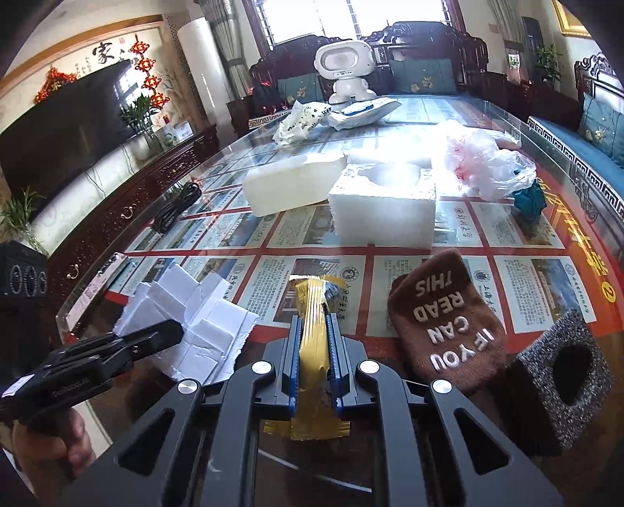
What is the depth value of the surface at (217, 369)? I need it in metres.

Approximately 0.137 m

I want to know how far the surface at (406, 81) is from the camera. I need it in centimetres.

Approximately 139.8 cm

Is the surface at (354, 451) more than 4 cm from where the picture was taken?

Yep

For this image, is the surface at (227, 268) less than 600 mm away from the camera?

Yep

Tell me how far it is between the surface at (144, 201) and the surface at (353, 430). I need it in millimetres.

Approximately 1704 mm

